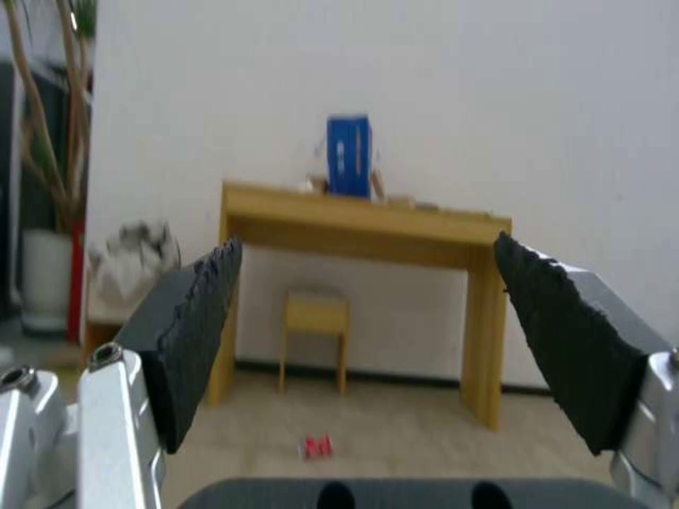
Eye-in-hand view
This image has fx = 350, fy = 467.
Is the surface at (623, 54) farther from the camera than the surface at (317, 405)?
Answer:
yes
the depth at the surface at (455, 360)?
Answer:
~211 centimetres
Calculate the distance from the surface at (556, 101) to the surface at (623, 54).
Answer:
~48 centimetres
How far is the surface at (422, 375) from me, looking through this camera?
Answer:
~210 centimetres
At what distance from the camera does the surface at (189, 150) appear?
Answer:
~202 centimetres
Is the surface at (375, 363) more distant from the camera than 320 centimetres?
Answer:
no
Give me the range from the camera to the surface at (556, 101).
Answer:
~211 centimetres
